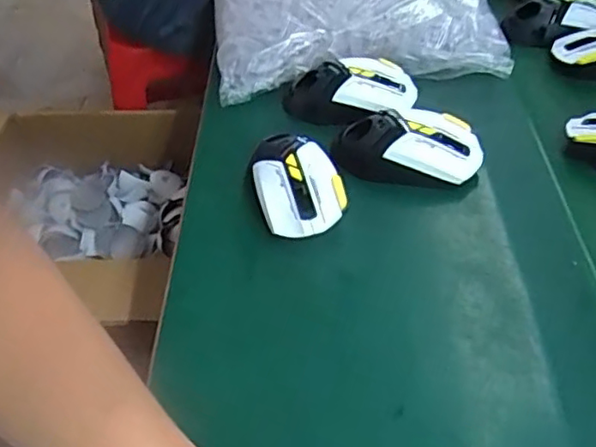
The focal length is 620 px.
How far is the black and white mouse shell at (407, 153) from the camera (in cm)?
51.1
